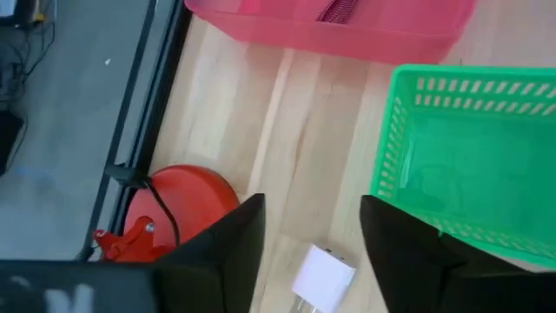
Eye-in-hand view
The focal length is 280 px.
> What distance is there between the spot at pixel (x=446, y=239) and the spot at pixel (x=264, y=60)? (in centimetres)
28.0 cm
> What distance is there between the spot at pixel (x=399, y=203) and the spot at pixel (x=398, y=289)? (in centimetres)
17.2 cm
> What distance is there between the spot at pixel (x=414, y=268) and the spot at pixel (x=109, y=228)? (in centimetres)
33.2 cm
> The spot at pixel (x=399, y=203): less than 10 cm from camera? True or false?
False
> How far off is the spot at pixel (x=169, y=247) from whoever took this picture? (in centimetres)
27.2 cm
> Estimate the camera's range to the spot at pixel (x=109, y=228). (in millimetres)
310 mm
